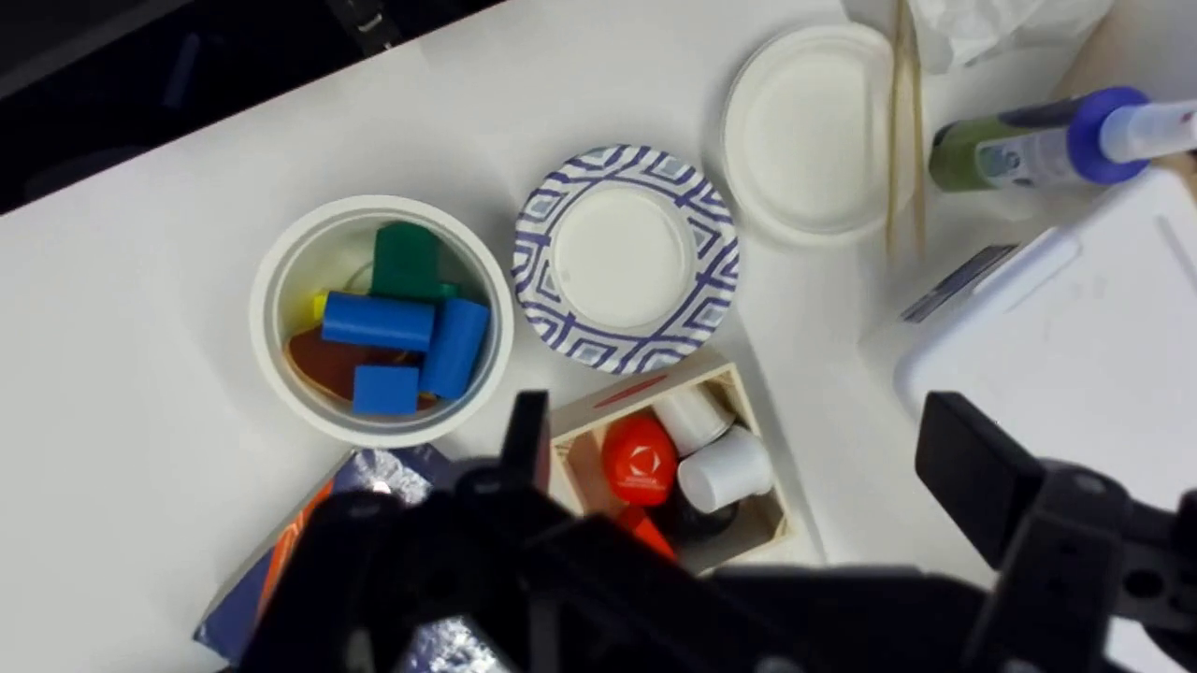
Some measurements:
The real width of the blue cube located at (385, 389) is roughly 4 cm.
Of the plain white plate located at (809, 132) and the blue cylinder located at (379, 322), the one farther from the camera is the plain white plate.
The distance from the camera to the blue cube located at (385, 389) is 42 cm.
From the lens, the white bowl located at (264, 308) is about 40 cm away.
